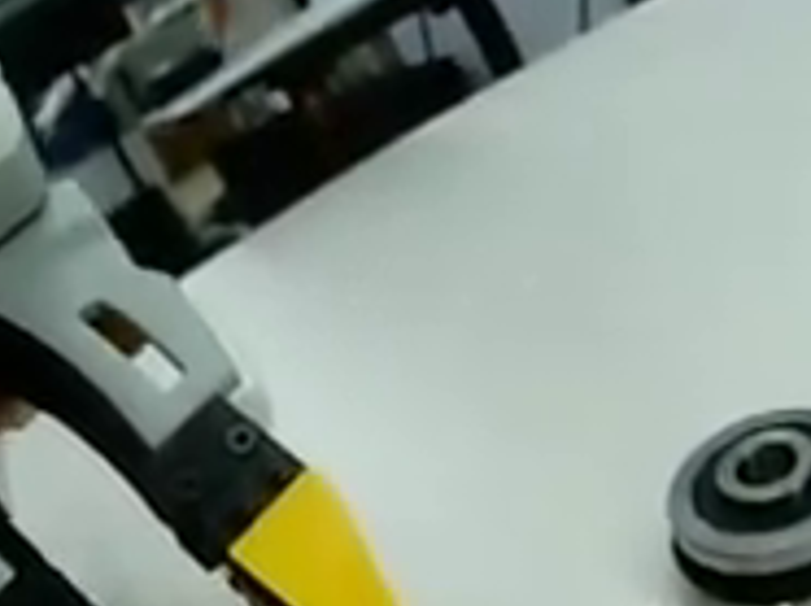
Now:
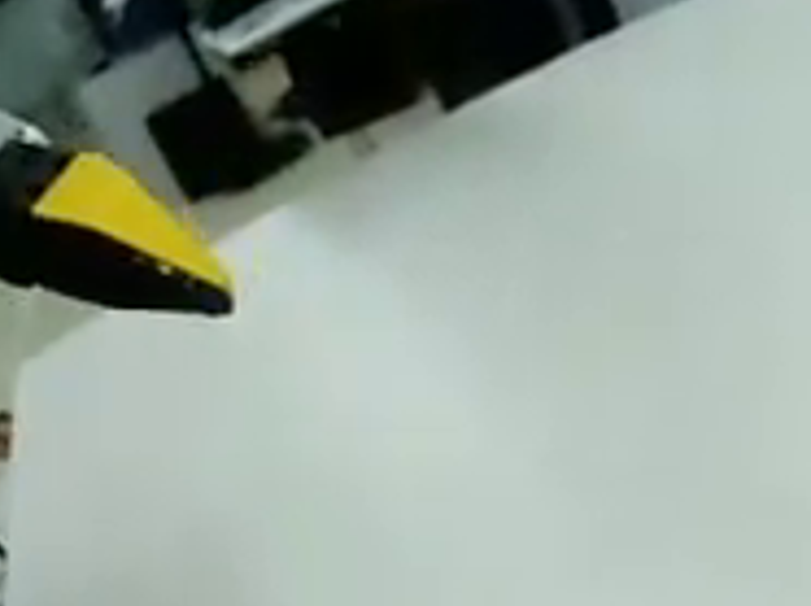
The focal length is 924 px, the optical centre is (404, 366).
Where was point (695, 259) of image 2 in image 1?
[597, 208]
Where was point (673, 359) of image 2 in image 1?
[583, 272]
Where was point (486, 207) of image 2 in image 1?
[418, 210]
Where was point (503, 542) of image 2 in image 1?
[455, 412]
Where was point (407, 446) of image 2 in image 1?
[368, 373]
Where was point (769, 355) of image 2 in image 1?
[660, 254]
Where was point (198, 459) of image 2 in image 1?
hidden
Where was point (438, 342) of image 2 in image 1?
[386, 303]
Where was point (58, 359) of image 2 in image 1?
hidden
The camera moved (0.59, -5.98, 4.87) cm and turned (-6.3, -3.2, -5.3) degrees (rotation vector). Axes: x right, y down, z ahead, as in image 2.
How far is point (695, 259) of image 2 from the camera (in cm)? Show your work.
In image 1: (597, 208)
Lens distortion: too large to triangulate
Depth ≈ 31.0 cm
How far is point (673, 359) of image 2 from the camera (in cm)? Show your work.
In image 1: (583, 272)
Lens distortion: small
With the camera's turn undone = (583, 272) rotated by (6.3, 3.2, 5.3) degrees = (654, 186)
Disparity in y = 186 - 359 = -173 px
Pixels from centre = 186 - 366 = -180 px
Depth = (focal length · move down - pixels from centre · move ahead) / disparity = (924 · (-5.98) - (-180) · 4.87) / (-173) = (-5525.52 - (-876.6)) / (-173) = -4648.92 / (-173) = 26.9 cm
